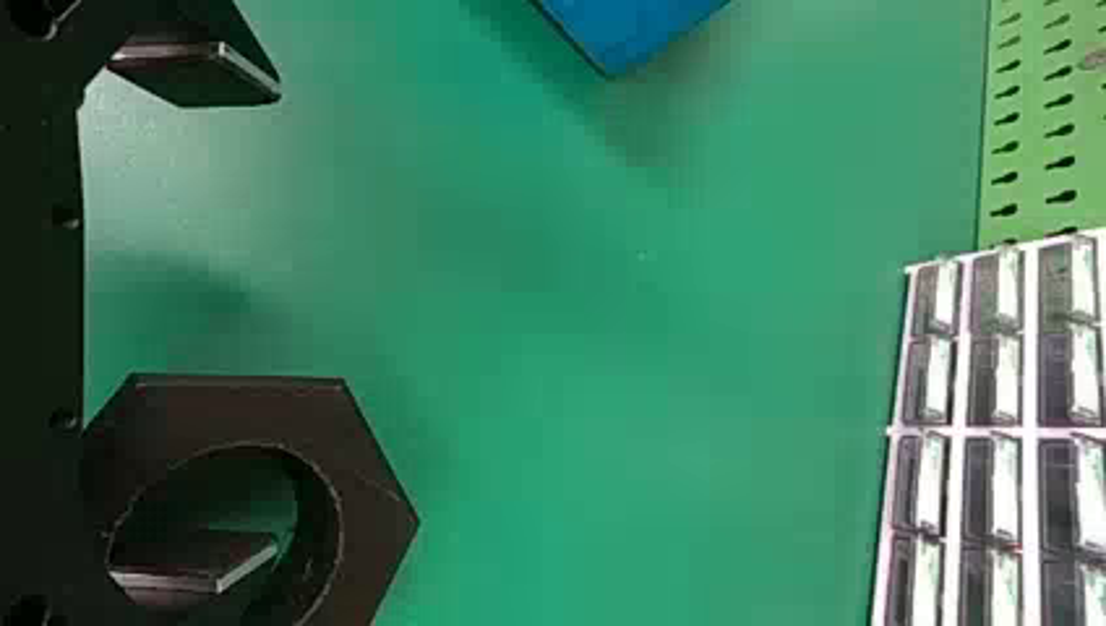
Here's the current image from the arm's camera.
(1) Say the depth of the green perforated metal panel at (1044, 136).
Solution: 25.3 in.
